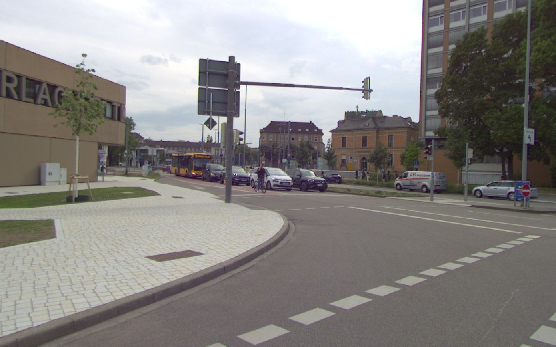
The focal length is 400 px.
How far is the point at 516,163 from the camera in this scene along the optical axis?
171ft

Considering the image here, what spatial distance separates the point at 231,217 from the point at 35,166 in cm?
1697

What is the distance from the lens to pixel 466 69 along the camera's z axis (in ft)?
136

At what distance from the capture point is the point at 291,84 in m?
18.6

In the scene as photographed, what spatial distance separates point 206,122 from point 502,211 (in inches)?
515

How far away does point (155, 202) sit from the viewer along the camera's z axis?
50.3 ft

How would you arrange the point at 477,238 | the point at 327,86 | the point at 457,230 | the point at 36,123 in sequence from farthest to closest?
1. the point at 36,123
2. the point at 327,86
3. the point at 457,230
4. the point at 477,238

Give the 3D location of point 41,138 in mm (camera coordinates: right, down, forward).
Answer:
(-14132, -2024, 22860)

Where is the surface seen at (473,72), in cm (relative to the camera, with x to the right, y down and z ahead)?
(1898, -947, 3991)

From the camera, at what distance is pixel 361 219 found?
39.6 feet

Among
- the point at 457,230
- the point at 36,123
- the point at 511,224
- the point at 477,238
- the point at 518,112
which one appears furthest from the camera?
the point at 518,112

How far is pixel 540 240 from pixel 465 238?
1.59 m

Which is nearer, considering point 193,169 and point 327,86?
point 327,86

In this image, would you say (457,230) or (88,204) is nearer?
(457,230)

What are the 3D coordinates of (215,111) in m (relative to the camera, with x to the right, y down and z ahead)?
(-2.75, -2.61, 17.25)

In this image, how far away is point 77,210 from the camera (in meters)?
12.2

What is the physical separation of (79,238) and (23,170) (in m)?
17.2

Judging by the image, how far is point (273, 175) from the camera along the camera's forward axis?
28.3 metres

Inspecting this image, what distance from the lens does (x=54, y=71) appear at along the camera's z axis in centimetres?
2373

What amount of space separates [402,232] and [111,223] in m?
7.18

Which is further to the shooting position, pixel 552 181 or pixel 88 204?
pixel 552 181

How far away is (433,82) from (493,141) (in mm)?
33550

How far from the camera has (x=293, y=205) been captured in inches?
636
